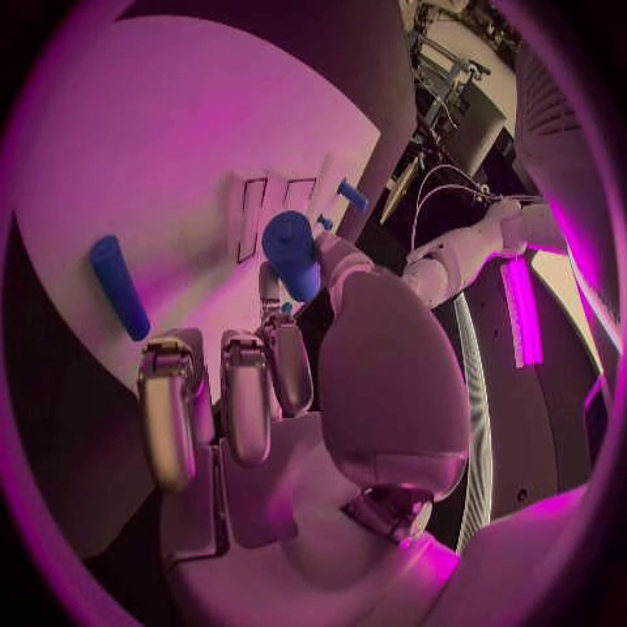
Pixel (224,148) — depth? 7.3 centimetres
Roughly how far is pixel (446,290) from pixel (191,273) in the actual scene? 40.8 centimetres
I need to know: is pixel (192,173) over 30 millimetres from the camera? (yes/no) yes
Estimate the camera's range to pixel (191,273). 10.5 centimetres
